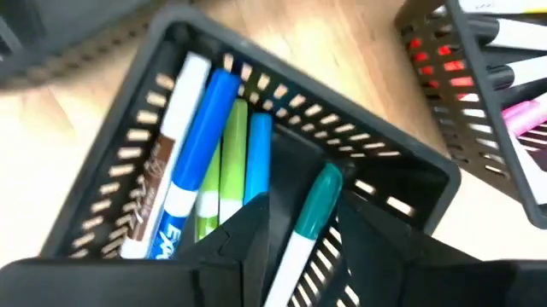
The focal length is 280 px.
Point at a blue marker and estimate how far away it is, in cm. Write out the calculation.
Pixel: (197, 162)
Endpoints: (176, 159), (206, 171)
Apparent span = √((206 − 176)² + (171 − 159)²) = 32 px
True span ≈ 1.2 cm
Distance = focal length × true span / apparent span = 280 × 1.2 / 32 = 10.5 cm
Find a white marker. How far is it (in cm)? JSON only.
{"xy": [162, 174], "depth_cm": 10.2}
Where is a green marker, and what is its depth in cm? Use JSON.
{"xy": [231, 162], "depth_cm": 11.6}
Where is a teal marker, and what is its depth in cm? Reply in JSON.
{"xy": [309, 217], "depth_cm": 12.9}
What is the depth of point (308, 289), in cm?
13.2
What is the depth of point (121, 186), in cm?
10.0
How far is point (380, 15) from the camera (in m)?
0.135
